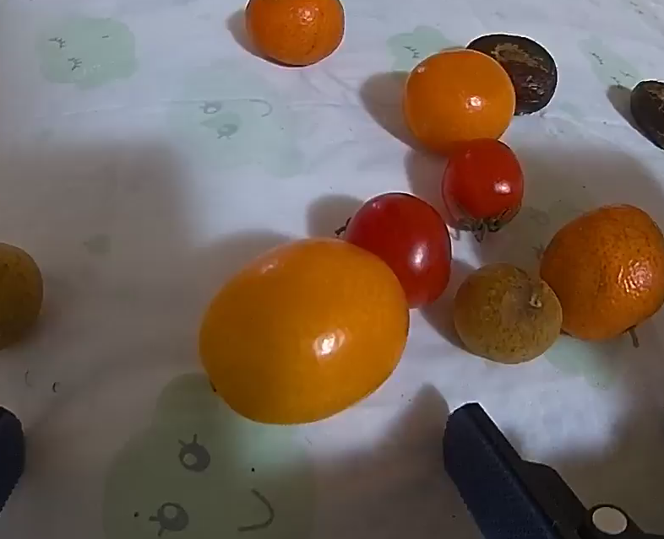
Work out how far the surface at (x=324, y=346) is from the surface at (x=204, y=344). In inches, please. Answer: 1.0 in or so.
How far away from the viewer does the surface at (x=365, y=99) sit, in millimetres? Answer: It's roughly 192 mm from the lens.
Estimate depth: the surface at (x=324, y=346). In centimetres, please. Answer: Around 9.3 cm.
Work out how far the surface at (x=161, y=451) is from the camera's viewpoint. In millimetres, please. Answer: About 107 mm.
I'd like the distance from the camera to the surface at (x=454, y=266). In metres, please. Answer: Estimated at 0.150 m.
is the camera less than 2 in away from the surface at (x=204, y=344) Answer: no
